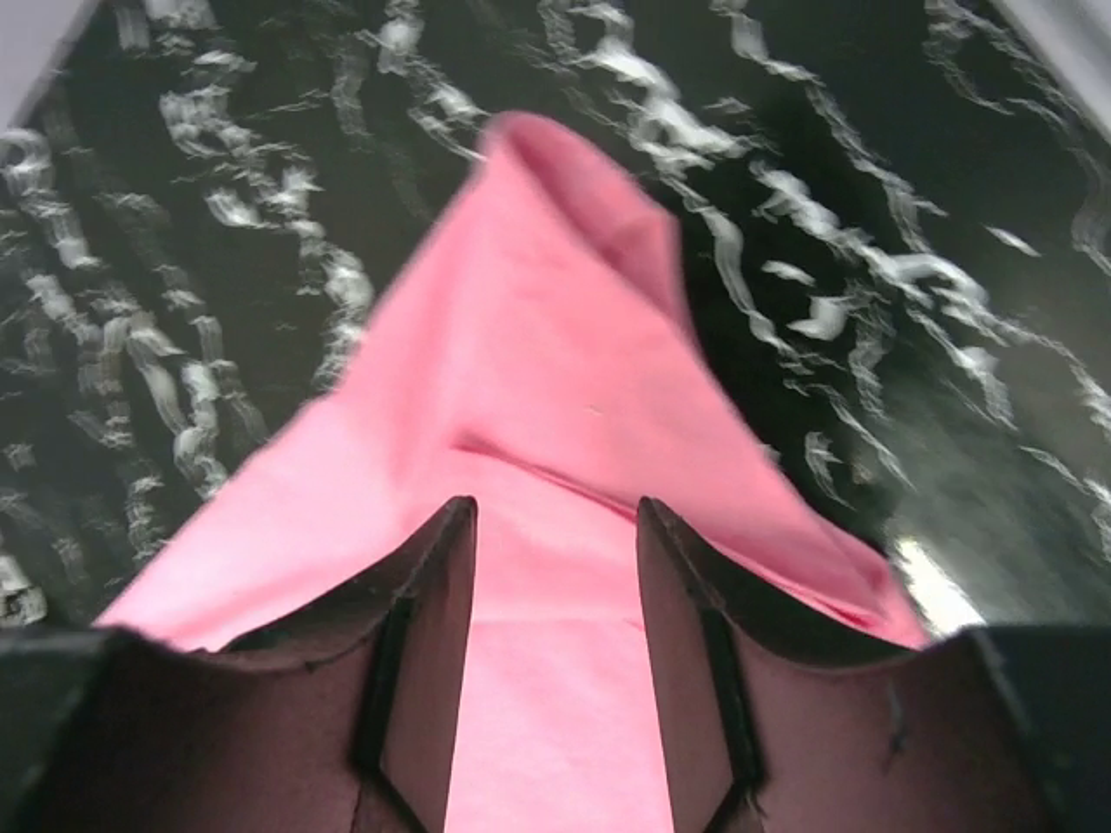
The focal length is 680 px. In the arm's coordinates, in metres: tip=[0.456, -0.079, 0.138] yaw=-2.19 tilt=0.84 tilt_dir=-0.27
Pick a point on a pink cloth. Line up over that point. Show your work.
Pink cloth: pixel (530, 377)
Spot straight below the gripper: (670, 447)
Gap right in the picture ~ -0.057 m
Gap up in the picture ~ 0.027 m
Picture right, in the arm's axes = (cos(yaw), sin(yaw)) = (cos(-2.19), sin(-2.19)) = (-0.580, -0.814)
Picture up, in the arm's axes = (-sin(yaw), cos(yaw)) = (0.814, -0.580)
Move = gap right * picture right + gap up * picture up = -0.057 * (-0.580, -0.814) + 0.027 * (0.814, -0.580) = (0.055, 0.031) m
New position = tip + move = (0.456, -0.079) + (0.055, 0.031) = (0.511, -0.048) m
Distance to move = sqrt(0.055**2 + 0.031**2) = 0.063 m
Already lined up (within 0.02 m)? 0.063 >= 0.02, so no
